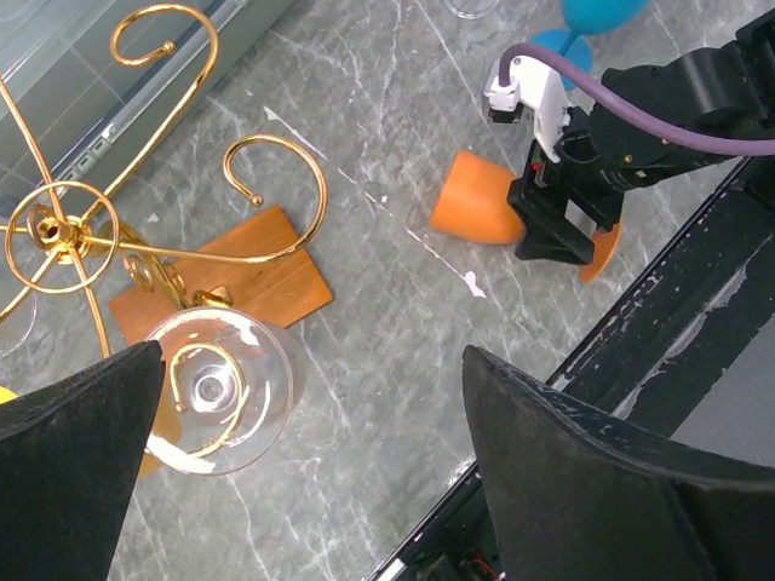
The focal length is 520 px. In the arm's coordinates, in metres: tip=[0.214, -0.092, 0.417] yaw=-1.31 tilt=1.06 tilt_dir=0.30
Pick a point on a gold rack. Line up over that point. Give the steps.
Gold rack: pixel (62, 235)
Going straight down, the gripper lands at: (352, 377)
Error right in the picture ≈ -0.126 m
Error up in the picture ≈ 0.059 m
Picture right, in the arm's axes = (cos(yaw), sin(yaw)) = (cos(-1.31), sin(-1.31)) = (0.258, -0.966)
Picture up, in the arm's axes = (-sin(yaw), cos(yaw)) = (0.966, 0.258)
Move = error right · picture right + error up · picture up = -0.126 · (0.258, -0.966) + 0.059 · (0.966, 0.258) = (0.024, 0.137) m
New position = tip + move = (0.214, -0.092) + (0.024, 0.137) = (0.238, 0.045) m
Length of the move = √(0.024² + 0.137²) = 0.139 m
Lined up before the move (within 0.02 m)? 0.139 ≥ 0.02, so no
